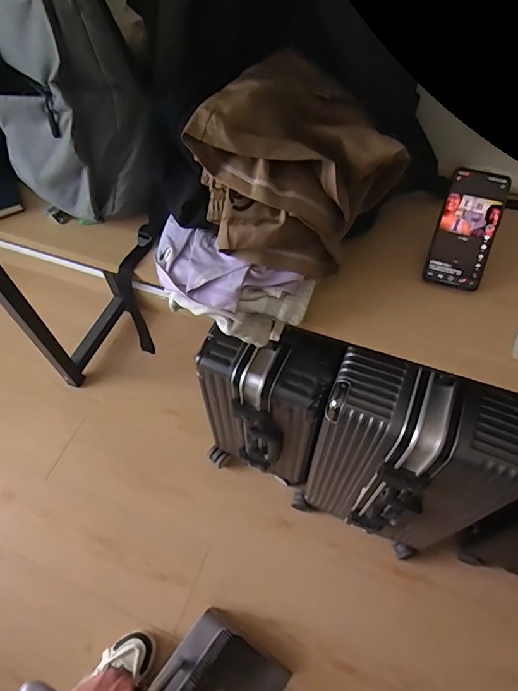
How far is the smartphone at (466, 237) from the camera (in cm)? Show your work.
Edges: (484, 172), (448, 287)
Actual size across the line of sight ~ 17.0 cm
Apparent size = sqrt((484 - 448)**2 + (287 - 172)**2) = 121 px
Focal length ~ 450 px
Distance from the camera = focal length * actual size / apparent size = 450 * 17.0 / 121 = 63.2 cm
